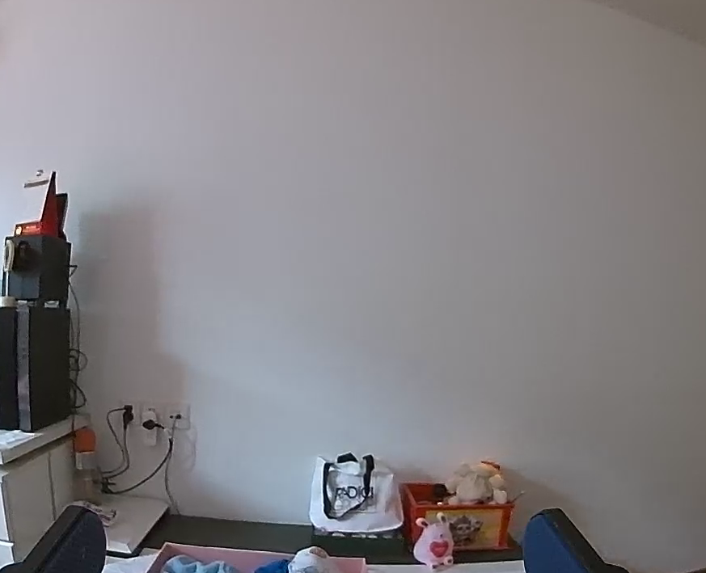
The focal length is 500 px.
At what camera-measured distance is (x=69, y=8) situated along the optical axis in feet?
5.755

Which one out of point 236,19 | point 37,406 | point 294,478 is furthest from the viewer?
point 236,19

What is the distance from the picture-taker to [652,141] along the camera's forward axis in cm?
182.1

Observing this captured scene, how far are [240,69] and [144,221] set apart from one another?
2.226 ft

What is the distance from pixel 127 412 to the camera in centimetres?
157.9

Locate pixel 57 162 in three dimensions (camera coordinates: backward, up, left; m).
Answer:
(-1.671, 0.535, 1.128)

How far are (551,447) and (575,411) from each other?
159mm

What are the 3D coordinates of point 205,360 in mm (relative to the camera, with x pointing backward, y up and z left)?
(-1617, -244, 498)

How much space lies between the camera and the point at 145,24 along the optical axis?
5.747 feet

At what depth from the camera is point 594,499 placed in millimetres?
1664

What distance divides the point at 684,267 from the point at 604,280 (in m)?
0.448

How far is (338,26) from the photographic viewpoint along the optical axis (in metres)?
1.782

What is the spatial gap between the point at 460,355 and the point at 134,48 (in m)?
1.737

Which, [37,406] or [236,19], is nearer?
[37,406]

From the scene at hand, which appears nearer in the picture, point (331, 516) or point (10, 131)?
point (331, 516)

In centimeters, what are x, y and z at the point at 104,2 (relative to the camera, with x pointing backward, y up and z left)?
(-176.1, 132.4, 104.0)

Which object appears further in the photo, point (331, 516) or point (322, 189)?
point (322, 189)

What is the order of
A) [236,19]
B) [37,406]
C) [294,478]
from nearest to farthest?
[37,406] → [294,478] → [236,19]

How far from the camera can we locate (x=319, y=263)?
1676 millimetres

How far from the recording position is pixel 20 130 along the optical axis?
1.683 m

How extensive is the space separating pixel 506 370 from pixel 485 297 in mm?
267

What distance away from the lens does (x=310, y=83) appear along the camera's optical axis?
174.7cm

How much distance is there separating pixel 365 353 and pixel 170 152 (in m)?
1.005
